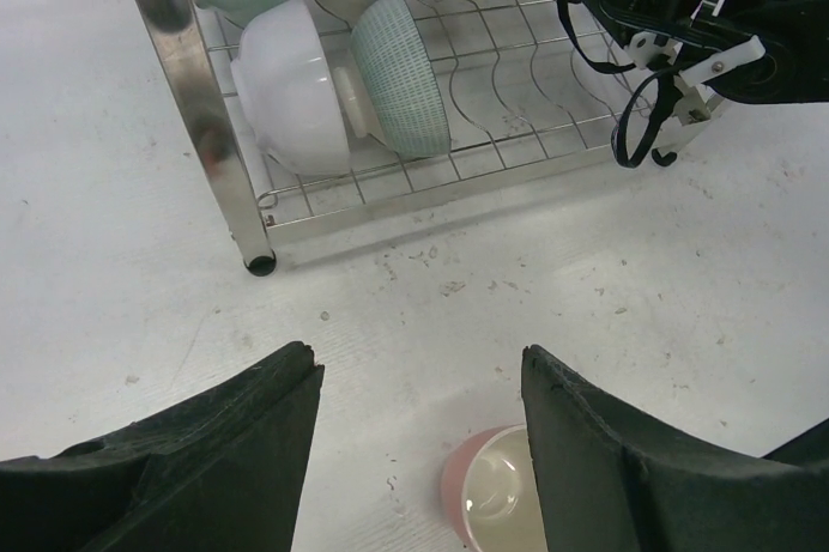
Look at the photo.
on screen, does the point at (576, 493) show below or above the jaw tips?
below
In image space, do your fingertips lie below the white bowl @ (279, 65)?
yes
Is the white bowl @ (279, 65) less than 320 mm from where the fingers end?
yes
